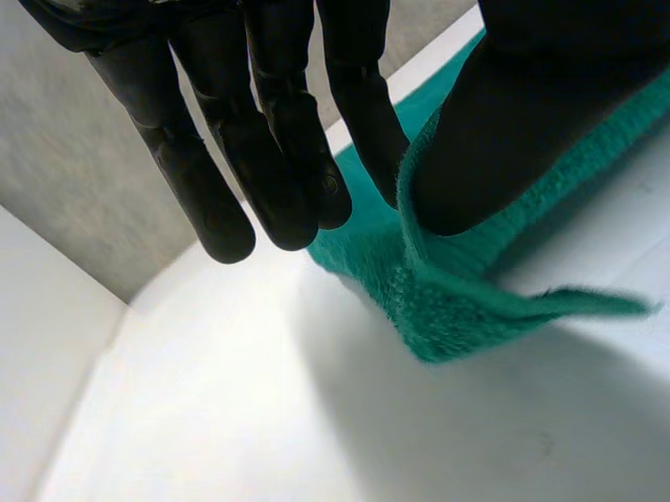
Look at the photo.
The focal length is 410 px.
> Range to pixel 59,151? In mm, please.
Looks like 554 mm.
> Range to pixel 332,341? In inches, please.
8.6 in, roughly.
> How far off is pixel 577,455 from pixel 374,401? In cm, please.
roughly 7.7 cm
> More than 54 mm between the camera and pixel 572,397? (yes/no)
yes
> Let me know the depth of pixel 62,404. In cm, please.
About 40.5 cm from the camera.
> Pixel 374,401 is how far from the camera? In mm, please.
Somewhere near 172 mm.
